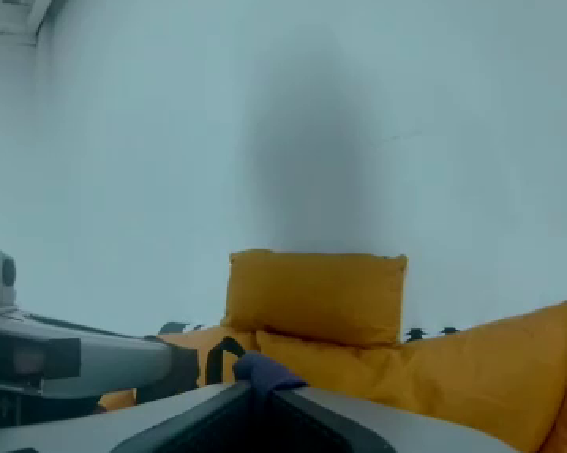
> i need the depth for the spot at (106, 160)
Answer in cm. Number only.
81.1
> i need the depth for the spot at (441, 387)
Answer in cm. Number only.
24.3
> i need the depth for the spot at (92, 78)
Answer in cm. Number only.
82.3
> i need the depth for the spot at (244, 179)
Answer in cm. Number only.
55.5
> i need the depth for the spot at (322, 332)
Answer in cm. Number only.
37.4
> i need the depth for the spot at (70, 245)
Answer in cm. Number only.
112.6
